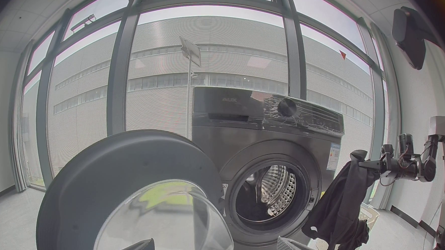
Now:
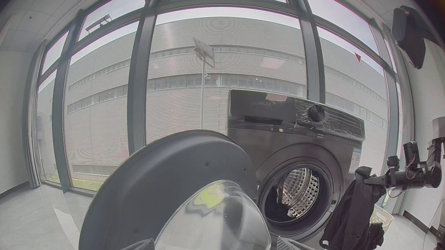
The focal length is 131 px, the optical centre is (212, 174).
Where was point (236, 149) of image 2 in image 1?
[187, 147]
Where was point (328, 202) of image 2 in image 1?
[305, 200]
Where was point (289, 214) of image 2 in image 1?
[269, 212]
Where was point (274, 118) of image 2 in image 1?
[241, 114]
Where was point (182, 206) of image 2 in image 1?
[122, 205]
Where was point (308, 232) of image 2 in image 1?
[285, 231]
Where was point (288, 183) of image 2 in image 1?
[268, 181]
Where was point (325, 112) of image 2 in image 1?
[297, 107]
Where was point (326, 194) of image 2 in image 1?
[302, 192]
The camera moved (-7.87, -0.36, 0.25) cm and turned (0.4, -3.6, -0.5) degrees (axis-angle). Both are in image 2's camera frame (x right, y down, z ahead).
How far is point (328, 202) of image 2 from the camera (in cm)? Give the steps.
Match in image 1: (305, 200)
Lens distortion: too large to triangulate
Estimated depth ≈ 43.2 cm
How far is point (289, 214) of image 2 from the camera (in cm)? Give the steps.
Match in image 1: (269, 212)
Lens distortion: too large to triangulate
Estimated depth ≈ 59.8 cm
